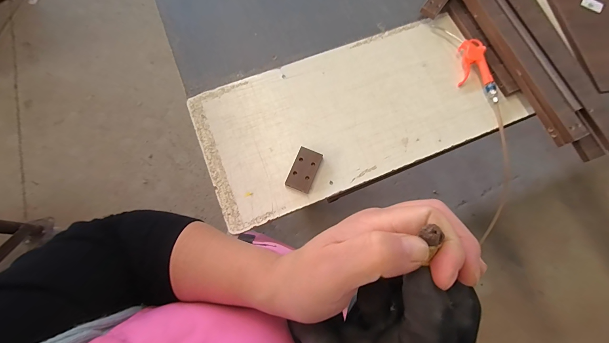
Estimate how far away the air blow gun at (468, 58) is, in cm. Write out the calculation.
Endpoints: (432, 27), (498, 102)
Physical size ~ 27.7 cm
Apparent size = sqrt((498 - 432)**2 + (102 - 27)**2) = 100 px
Focal length ~ 270 px
Distance from the camera = focal length * physical size / apparent size = 270 * 27.7 / 100 = 74.8 cm
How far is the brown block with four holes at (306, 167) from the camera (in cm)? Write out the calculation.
Endpoints: (312, 150), (296, 190)
Physical size ~ 10.4 cm
Apparent size = sqrt((312 - 296)**2 + (190 - 150)**2) = 43 px
Distance from the camera = focal length * physical size / apparent size = 270 * 10.4 / 43 = 65.3 cm
